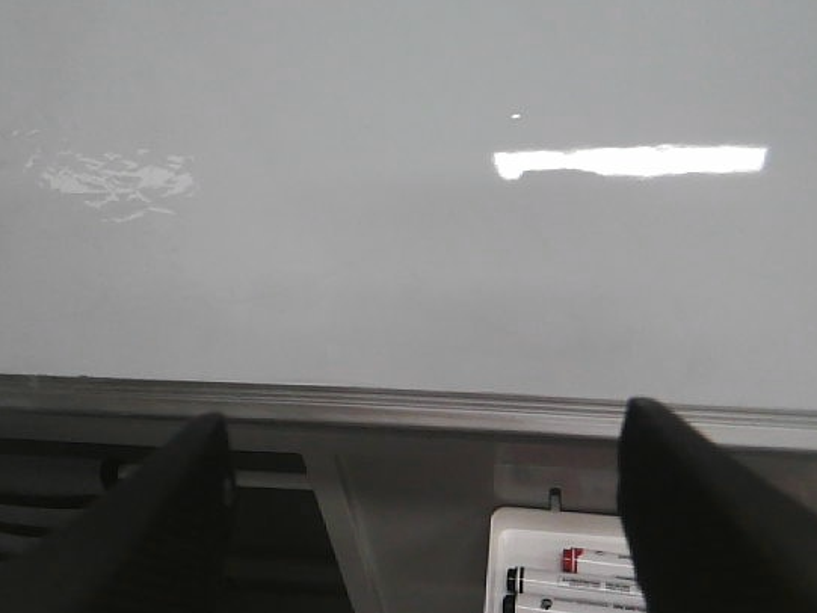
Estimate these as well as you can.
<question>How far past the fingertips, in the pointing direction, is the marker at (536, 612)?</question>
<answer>The marker at (536, 612) is 22.7 centimetres ahead.</answer>
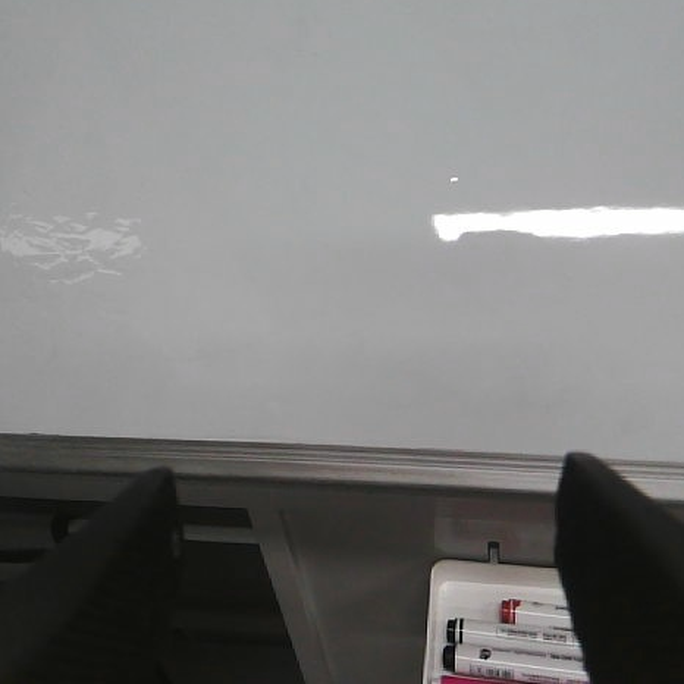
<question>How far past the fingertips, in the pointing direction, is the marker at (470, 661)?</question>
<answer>The marker at (470, 661) is 22.7 centimetres ahead.</answer>
